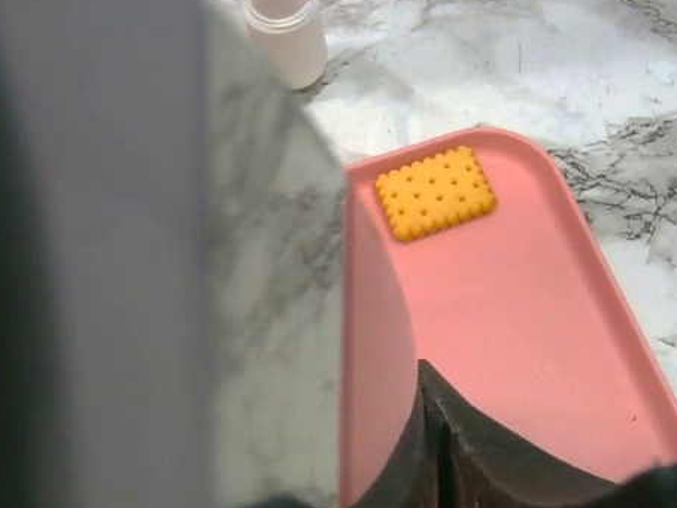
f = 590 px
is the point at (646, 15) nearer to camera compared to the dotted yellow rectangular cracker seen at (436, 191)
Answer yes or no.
No
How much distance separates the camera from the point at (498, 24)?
30 centimeters
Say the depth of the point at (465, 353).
24 centimeters
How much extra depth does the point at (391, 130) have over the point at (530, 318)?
4 centimeters
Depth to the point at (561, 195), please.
25 centimeters
